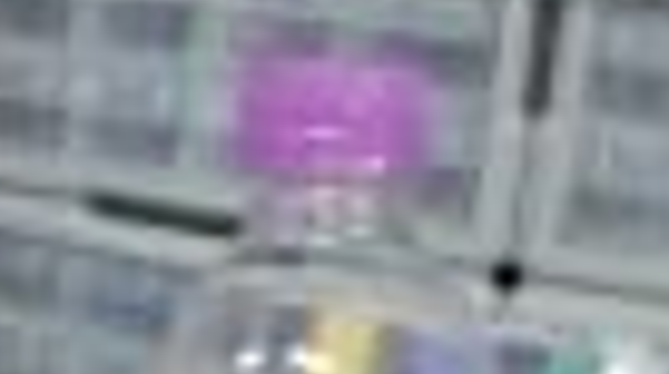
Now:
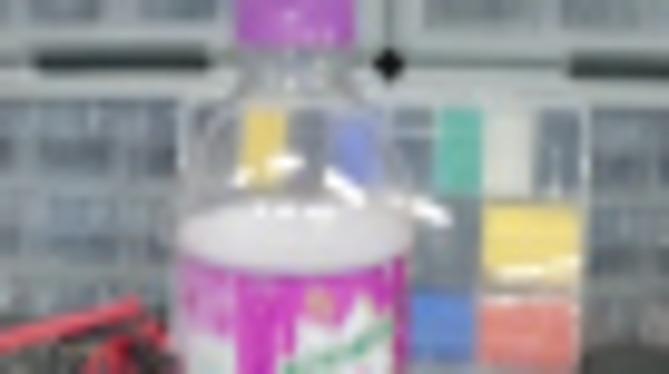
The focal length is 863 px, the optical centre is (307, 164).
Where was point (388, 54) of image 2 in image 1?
[508, 264]
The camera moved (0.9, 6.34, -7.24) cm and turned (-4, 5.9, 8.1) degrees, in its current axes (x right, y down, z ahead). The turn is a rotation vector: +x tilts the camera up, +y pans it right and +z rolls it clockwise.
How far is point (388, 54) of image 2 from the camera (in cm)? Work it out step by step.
In image 1: (508, 264)
Lens distortion: small
Without the rotation = (508, 264) rotated by (4, -5.9, -8.1) degrees = (423, 180)
Parallax in y = 180 - 54 = 126 px
Pixels from centre = 180 - 164 = 16 px
Depth = (focal length × move down - pixels from centre × move ahead) / parallax = (863 × 6.34 - 16 × (-7.24)) / 126 = (5471.42 - (-115.84)) / 126 = 5587.26 / 126 = 44.3 cm
